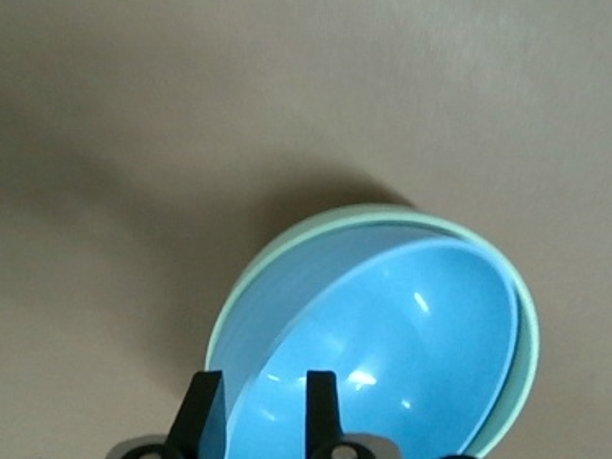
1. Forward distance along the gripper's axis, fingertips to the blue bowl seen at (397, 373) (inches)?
4.6 in ahead.
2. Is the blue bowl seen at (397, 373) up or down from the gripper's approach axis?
In the end effector's frame, pointing straight at the blue bowl seen at (397, 373) requires the gripper to move down.
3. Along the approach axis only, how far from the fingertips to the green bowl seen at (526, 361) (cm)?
9.1 cm in the pointing direction.
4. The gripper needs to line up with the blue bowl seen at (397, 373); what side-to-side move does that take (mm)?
Roughly 52 mm to the right.
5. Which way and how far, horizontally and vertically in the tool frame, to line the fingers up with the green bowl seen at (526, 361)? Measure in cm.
It's 10.0 cm to the right and 2.5 cm down.
